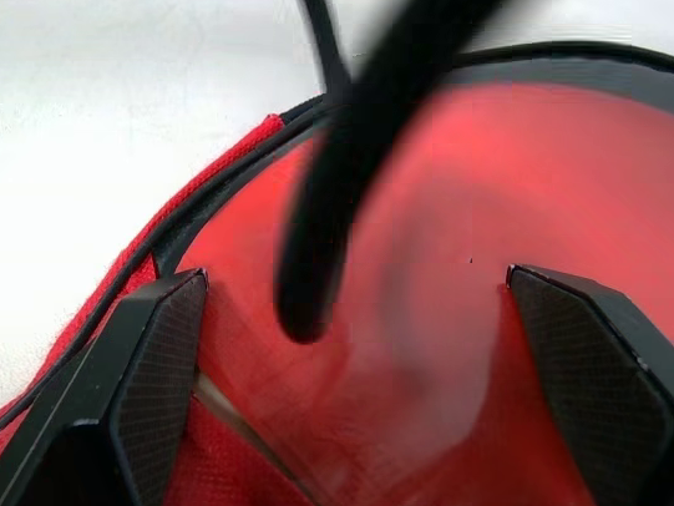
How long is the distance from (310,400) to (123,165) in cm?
8.9

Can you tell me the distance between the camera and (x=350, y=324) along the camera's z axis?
0.318ft

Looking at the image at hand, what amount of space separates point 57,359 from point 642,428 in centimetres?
10.4

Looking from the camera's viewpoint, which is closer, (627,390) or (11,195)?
(627,390)

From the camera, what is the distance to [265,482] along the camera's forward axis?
8.3 cm

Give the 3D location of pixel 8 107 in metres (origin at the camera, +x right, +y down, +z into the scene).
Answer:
(-0.103, -0.046, 0.146)

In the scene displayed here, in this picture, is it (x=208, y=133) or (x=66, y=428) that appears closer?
(x=66, y=428)

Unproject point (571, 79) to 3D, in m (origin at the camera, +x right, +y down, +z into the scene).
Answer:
(0.062, -0.046, 0.133)

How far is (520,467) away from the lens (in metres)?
0.087

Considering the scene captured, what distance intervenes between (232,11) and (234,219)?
4.05 inches

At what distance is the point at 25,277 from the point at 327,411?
0.265 feet

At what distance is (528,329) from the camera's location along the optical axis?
9.6 cm

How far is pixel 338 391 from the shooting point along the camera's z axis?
92 millimetres

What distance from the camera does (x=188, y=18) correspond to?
0.169 metres

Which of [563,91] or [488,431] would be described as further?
[563,91]

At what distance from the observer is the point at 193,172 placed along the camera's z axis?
0.441ft

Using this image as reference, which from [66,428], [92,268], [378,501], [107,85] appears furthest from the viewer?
[107,85]

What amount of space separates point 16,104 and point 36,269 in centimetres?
6.6

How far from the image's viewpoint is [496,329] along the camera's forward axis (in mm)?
100

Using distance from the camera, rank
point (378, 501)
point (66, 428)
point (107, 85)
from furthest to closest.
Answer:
point (107, 85)
point (378, 501)
point (66, 428)

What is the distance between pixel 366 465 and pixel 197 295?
0.043 meters

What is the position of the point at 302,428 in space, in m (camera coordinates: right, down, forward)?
(-0.006, 0.031, 0.089)

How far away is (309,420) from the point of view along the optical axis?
0.089 m
